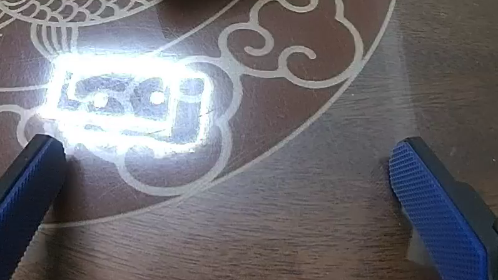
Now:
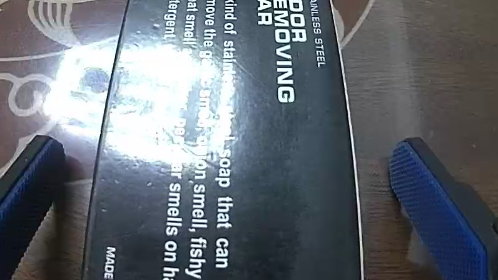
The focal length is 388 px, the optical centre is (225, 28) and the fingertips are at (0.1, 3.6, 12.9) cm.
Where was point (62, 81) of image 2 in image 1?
[72, 111]
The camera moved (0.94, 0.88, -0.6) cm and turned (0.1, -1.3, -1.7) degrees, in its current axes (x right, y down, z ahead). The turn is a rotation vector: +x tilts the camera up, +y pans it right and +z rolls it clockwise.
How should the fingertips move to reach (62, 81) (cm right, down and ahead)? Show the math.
Match in image 1: (72, 111)
Lens distortion: noticeable, but triangulation still works here
Corrected for the turn = (72, 111) rotated by (-0.1, 1.3, 1.7) degrees = (80, 107)
Parallax in y = 107 − 81 = 26 px
Pixels from centre = 107 − 28 = 79 px
Depth = (focal length × move down − pixels from centre × move ahead) / parallax = (388 × 0.88 − 79 × (-0.6)) / 26 = (341.44 − (-47.4)) / 26 = 388.84 / 26 = 15.0 cm
Right of the camera ≈ -6.7 cm
Down from the camera ≈ 2.2 cm
From the fingertips = (right, down, depth) − fingertips = (-6.7, 2.2, 15.0) − (0.1, 3.6, 12.9) = (-6.8, -1.4, 2.1) cm
Between the fingers? no
